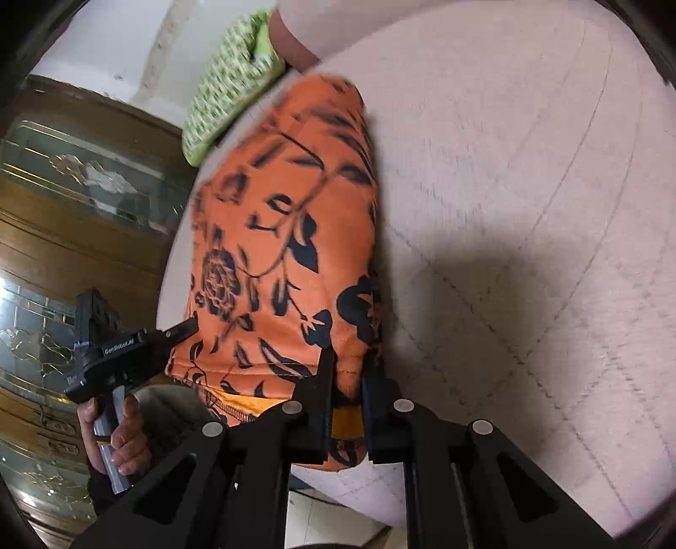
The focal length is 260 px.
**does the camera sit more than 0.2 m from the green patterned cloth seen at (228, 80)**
Yes.

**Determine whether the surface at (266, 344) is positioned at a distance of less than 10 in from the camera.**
Yes.

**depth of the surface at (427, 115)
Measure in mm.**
From the viewpoint of this photo, the surface at (427, 115) is 169 mm away.

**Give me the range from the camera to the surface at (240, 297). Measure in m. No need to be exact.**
The surface at (240, 297) appears at a camera distance of 0.17 m.

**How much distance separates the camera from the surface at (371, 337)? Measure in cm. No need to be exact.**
Measured from the camera, the surface at (371, 337) is 12 cm away.

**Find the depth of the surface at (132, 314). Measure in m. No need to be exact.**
Along the camera's viewing axis, the surface at (132, 314) is 0.93 m out.

